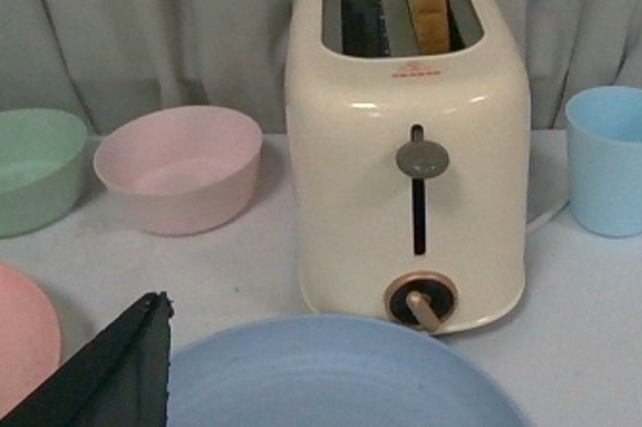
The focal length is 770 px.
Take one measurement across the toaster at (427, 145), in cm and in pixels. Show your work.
True span ≈ 12.0 cm
Edge pixels: (290, 145), (527, 145)
Span in the image = 527 - 290 = 237 px
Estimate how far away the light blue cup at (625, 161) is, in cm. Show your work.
True span ≈ 10.3 cm
Edge pixels: (625, 87), (625, 236)
Span in the image = 236 - 87 = 149 px
Depth = focal length · true span / span in the image = 770 · 10.3 / 149 = 53.2 cm
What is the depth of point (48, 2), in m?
0.564
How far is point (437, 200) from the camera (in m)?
0.378
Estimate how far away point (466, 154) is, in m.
0.369
